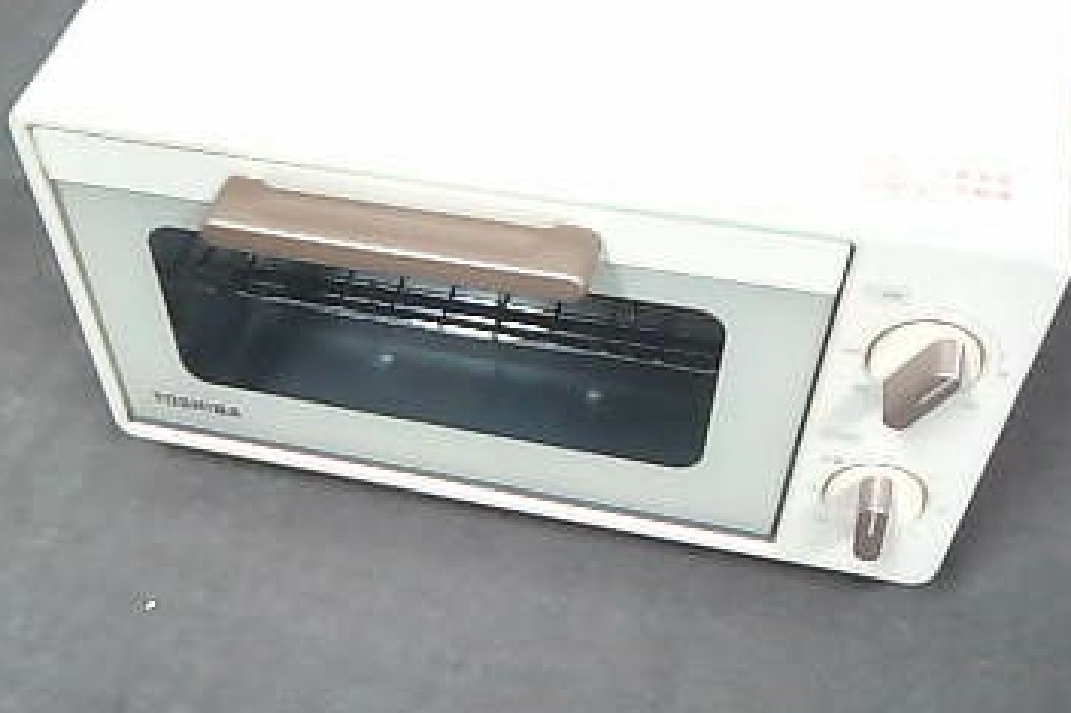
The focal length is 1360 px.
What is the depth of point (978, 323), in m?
0.44
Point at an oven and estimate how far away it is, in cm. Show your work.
Position in the image: (587, 232)
Edges: (19, 145), (1070, 250)
Apparent span = √((1070 − 19)² + (250 − 145)²) = 1056 px
Actual span ≈ 35.2 cm
Distance = focal length × actual span / apparent span = 1360 × 35.2 / 1056 = 45.3 cm
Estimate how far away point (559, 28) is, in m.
0.49
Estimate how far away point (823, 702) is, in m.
0.56
